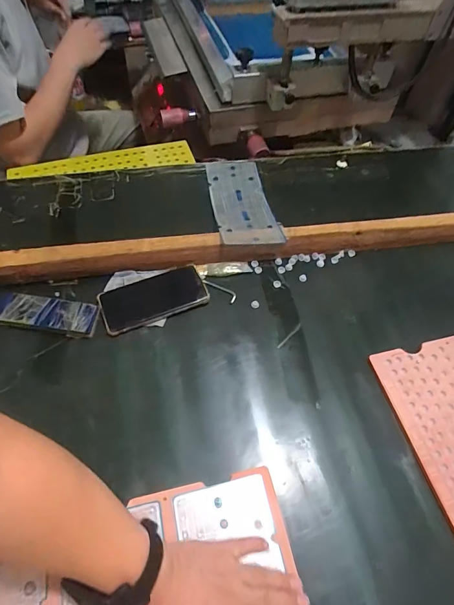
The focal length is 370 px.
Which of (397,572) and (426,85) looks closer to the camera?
(397,572)

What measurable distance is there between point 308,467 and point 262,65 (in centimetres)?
74.6

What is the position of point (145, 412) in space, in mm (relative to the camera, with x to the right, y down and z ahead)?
(-108, 145, 483)

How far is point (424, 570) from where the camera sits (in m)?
0.407

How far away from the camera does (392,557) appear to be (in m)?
0.414

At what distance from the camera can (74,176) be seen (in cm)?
71.4

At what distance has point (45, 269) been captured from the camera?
0.565 meters

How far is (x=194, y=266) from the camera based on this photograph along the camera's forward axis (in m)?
0.601

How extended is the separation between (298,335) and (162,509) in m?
0.290

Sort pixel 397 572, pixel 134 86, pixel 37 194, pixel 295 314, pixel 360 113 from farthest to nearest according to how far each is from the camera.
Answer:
1. pixel 134 86
2. pixel 360 113
3. pixel 37 194
4. pixel 295 314
5. pixel 397 572

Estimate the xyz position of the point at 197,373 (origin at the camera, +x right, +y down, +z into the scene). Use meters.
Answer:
(-0.041, 0.099, 0.504)

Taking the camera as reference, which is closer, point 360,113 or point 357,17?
point 357,17

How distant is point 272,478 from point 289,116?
2.392 ft

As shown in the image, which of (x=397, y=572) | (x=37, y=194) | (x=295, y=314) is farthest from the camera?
(x=37, y=194)

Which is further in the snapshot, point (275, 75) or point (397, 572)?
point (275, 75)

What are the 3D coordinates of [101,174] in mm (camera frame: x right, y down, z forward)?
(-248, -253, 720)

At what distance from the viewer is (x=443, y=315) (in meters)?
0.573

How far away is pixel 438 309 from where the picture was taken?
1.897ft

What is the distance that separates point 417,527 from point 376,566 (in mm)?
69

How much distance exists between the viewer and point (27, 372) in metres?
0.513

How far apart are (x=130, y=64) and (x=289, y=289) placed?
120.8 cm

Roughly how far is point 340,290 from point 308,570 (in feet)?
1.253

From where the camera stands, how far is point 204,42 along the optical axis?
98.0 cm
